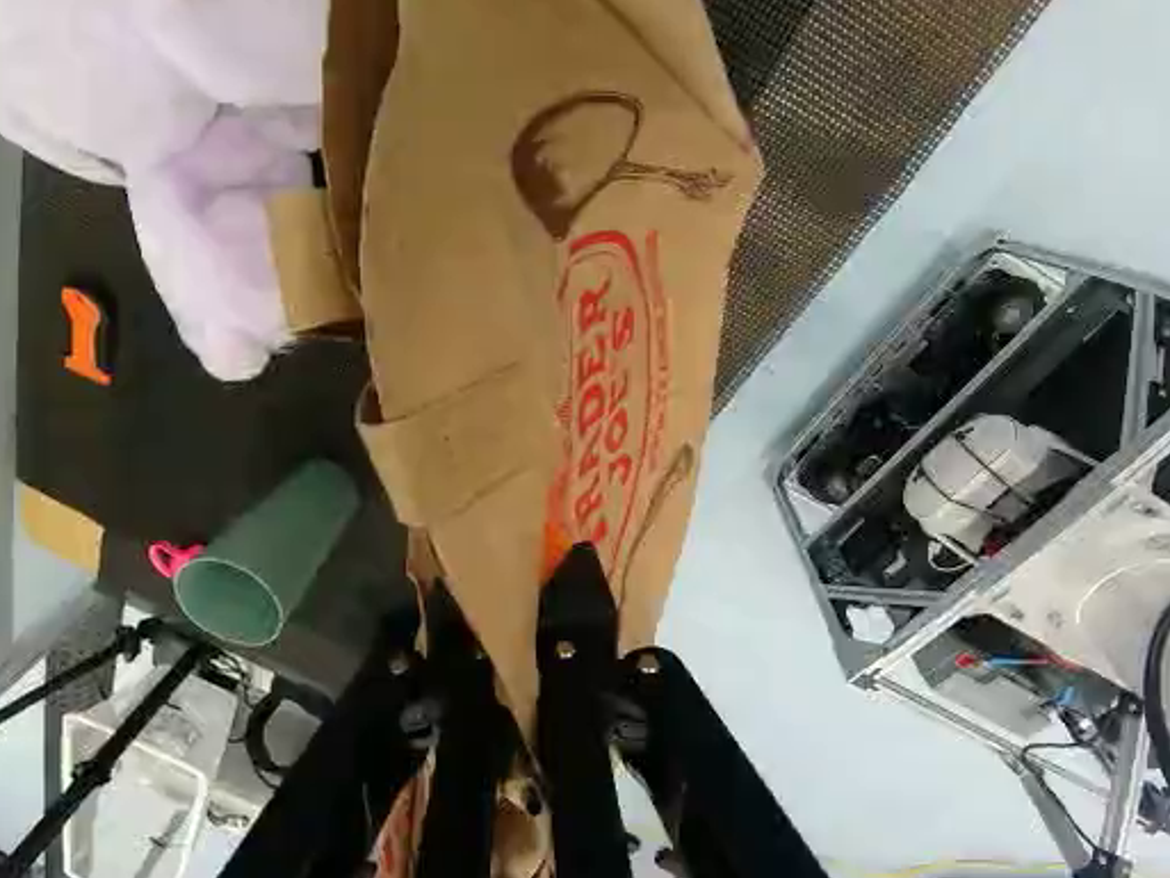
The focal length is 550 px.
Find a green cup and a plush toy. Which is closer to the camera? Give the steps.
Green cup: pixel (283, 543), depth ≈ 44.2 cm
Plush toy: pixel (236, 12), depth ≈ 25.1 cm
Depths: 25.1 < 44.2
Closer: plush toy
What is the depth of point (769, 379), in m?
1.099
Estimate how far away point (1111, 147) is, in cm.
82.3
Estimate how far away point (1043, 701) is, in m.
0.738
